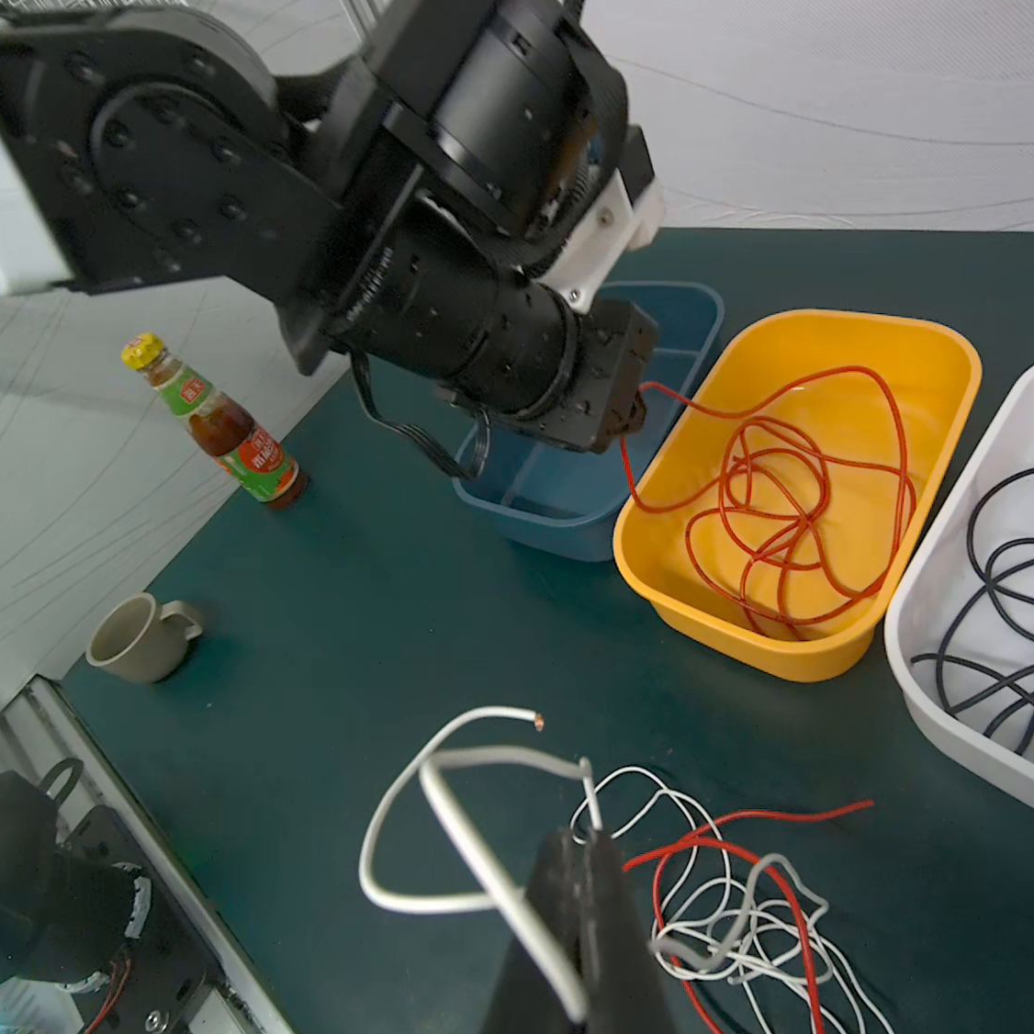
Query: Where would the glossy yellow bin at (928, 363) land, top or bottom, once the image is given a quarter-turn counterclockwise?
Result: Top
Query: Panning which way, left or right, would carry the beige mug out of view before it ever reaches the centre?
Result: Right
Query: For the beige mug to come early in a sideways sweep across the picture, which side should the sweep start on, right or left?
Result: Left
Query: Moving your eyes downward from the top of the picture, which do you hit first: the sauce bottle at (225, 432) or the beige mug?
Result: The sauce bottle
